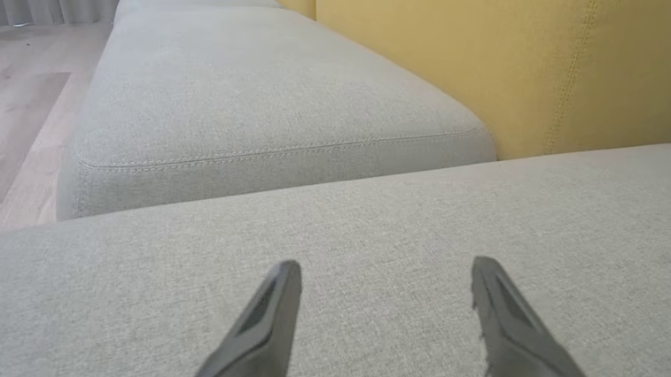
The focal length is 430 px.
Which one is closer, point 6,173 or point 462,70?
point 462,70

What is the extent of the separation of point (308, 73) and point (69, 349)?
1.782ft

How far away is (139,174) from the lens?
47.7cm

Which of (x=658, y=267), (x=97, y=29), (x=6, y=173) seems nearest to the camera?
(x=658, y=267)

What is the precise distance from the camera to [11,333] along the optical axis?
0.675 ft

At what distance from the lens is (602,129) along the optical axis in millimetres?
600

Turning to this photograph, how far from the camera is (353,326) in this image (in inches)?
7.88

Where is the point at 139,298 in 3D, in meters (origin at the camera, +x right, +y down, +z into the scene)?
(-0.099, 0.056, 0.224)

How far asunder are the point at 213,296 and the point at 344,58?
63.1 centimetres

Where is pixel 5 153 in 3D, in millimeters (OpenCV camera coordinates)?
(-921, -95, 1305)

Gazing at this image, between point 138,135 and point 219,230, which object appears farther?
point 138,135

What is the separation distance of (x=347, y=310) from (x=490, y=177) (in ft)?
0.705

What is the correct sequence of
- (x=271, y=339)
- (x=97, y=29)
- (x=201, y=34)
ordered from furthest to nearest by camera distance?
(x=97, y=29), (x=201, y=34), (x=271, y=339)

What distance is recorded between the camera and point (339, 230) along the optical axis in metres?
0.281

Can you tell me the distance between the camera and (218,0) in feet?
5.198

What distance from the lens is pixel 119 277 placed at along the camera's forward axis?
0.243 metres

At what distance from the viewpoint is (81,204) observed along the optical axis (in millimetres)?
476

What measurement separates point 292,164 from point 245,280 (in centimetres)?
29.3

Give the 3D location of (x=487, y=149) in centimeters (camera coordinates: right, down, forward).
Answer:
(22.3, -5.9, 62.8)

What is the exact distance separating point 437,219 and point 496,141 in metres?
0.444

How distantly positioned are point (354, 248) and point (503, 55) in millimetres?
513

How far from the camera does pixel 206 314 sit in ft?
0.693
